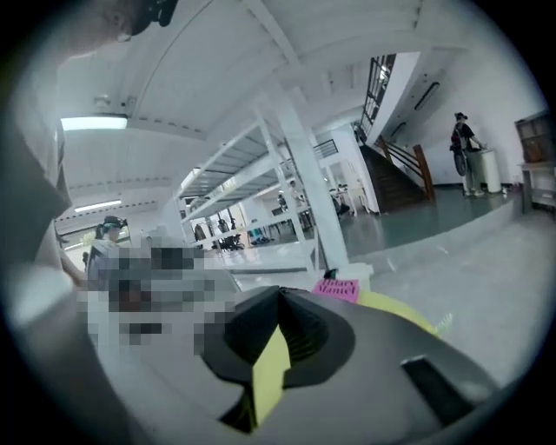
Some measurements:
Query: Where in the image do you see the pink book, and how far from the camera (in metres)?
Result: 337,289, 0.40m
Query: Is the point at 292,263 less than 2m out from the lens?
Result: Yes.
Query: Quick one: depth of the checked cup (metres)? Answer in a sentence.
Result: I'd need a view that shows the checked cup, and this one doesn't.
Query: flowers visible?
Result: No.
